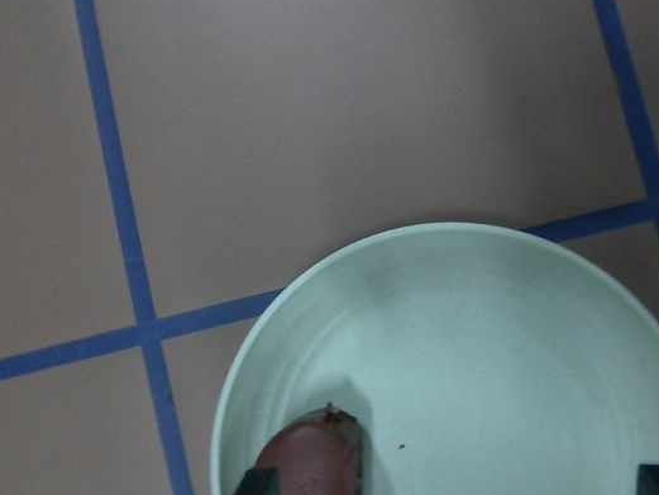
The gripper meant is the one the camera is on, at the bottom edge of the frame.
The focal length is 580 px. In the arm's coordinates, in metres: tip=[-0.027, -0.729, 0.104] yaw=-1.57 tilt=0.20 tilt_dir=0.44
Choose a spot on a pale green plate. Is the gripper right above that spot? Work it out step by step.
Pale green plate: pixel (510, 381)
Going straight down, the gripper lands at: (455, 416)
Error right in the picture ≈ 0.024 m
Error up in the picture ≈ 0.015 m
Picture right, in the arm's axes = (cos(yaw), sin(yaw)) = (cos(-1.57), sin(-1.57)) = (0.001, -1.000)
Picture up, in the arm's axes = (-sin(yaw), cos(yaw)) = (1.000, 0.001)
Move = error right * picture right + error up * picture up = 0.024 * (0.001, -1.000) + 0.015 * (1.000, 0.001) = (0.015, -0.024) m
Goal = tip + move = (-0.027, -0.729) + (0.015, -0.024) = (-0.012, -0.753) m
Distance to move = sqrt(0.015^2 + (-0.024)^2) = 0.028 m
Lined up (within 0.02 m)? 0.028 >= 0.02, so no
